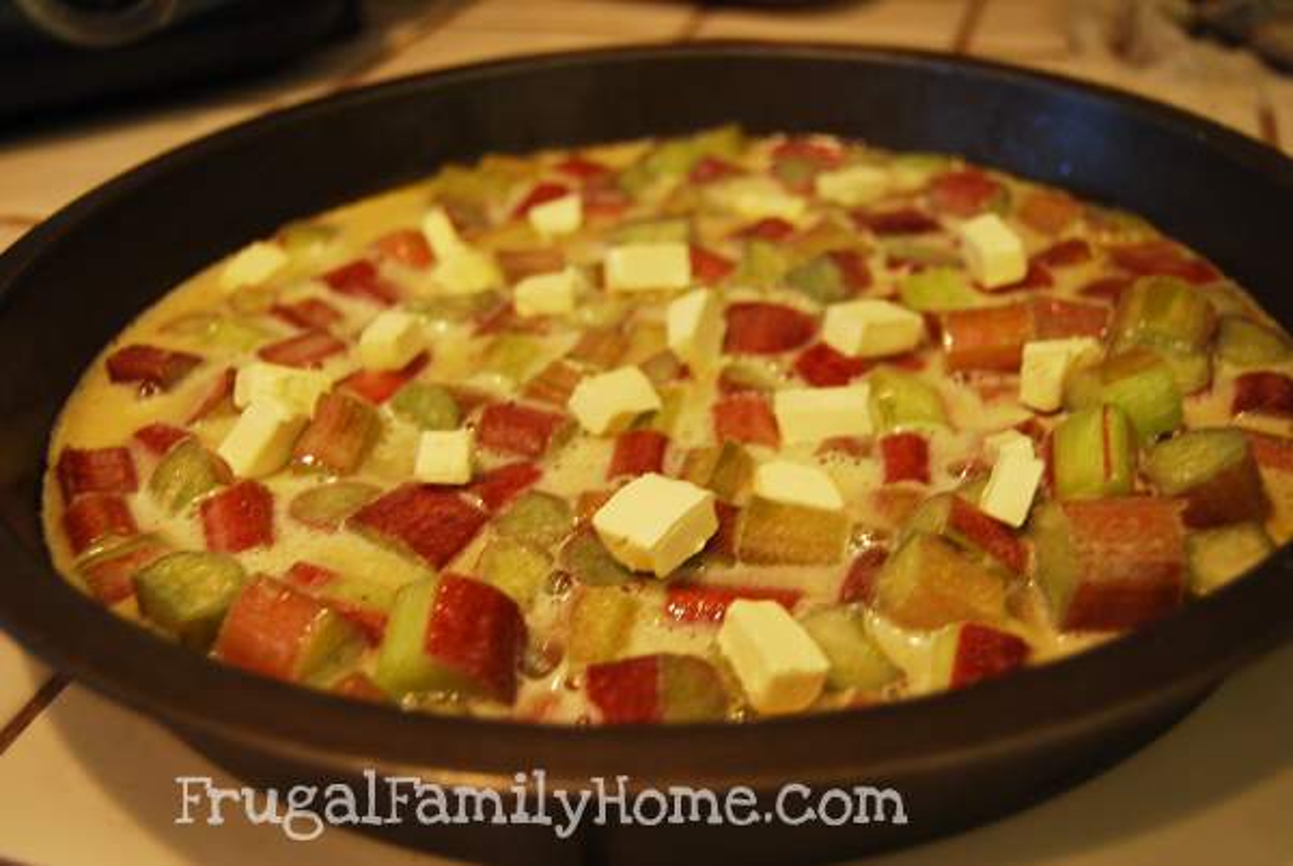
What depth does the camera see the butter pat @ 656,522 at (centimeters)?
Maybe 33.5cm.
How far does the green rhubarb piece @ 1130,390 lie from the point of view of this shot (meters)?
Its depth is about 0.369m.
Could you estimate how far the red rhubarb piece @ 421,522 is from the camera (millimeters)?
354mm, roughly.
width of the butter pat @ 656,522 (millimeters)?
Approximately 17mm.
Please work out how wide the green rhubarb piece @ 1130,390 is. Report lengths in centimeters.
Around 1.4cm, I'd say.
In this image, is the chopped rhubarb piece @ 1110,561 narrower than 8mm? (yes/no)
No.
